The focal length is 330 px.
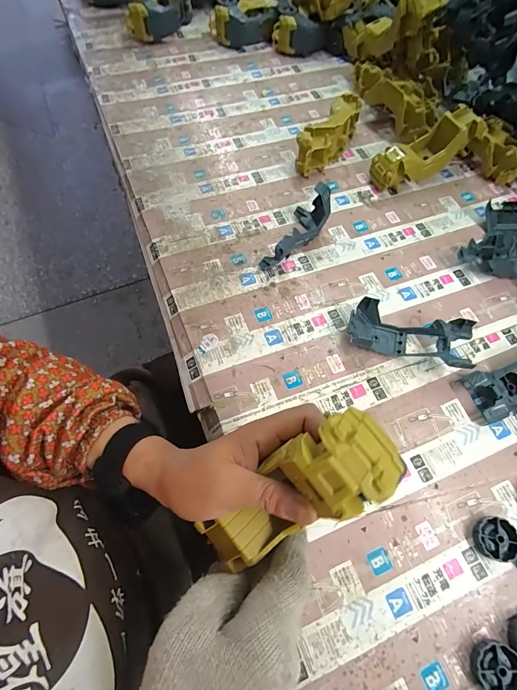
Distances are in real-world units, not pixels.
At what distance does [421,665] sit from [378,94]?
0.80 meters

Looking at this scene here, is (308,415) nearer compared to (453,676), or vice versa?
(308,415)

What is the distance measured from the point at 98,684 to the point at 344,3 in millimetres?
1046

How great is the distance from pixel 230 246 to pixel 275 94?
41.3 centimetres

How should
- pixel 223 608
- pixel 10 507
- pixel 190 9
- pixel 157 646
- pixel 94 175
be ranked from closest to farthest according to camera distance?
1. pixel 157 646
2. pixel 223 608
3. pixel 10 507
4. pixel 190 9
5. pixel 94 175

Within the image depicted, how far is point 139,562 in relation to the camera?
32.3 centimetres

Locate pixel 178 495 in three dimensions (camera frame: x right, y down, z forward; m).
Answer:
(-0.058, 0.110, 0.234)

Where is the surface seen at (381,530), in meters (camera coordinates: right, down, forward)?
(0.122, 0.185, 0.313)

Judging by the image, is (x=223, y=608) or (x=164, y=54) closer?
(x=223, y=608)

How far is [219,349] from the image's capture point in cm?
40.3

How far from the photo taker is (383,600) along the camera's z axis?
28.8cm

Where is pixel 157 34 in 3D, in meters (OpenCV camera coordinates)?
(-0.218, -0.663, 0.777)

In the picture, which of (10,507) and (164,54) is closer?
(10,507)

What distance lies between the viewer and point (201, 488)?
8.83 inches

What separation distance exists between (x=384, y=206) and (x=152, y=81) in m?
0.55

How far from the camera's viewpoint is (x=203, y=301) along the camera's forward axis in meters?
0.44

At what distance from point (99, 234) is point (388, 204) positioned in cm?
138.6

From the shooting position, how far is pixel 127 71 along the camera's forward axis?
72.7 cm

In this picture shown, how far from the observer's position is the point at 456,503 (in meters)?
0.33

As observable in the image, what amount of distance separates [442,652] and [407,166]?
0.60 m

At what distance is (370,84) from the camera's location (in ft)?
2.01

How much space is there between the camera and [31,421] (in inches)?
10.46

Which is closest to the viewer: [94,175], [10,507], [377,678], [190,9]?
[10,507]
